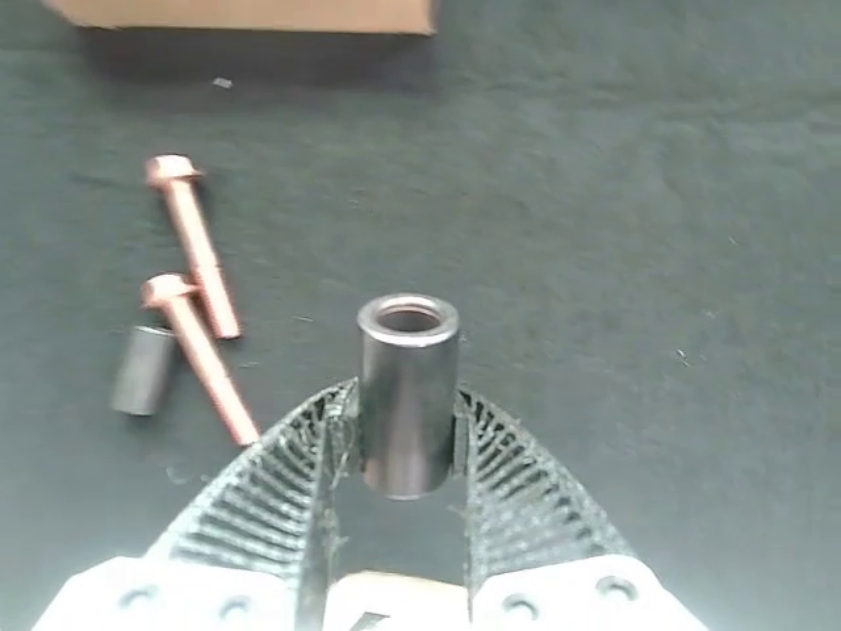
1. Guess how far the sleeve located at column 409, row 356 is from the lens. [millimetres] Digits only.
109
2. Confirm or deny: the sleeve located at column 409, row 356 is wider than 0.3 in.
yes
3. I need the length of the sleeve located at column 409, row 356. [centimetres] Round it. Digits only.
4
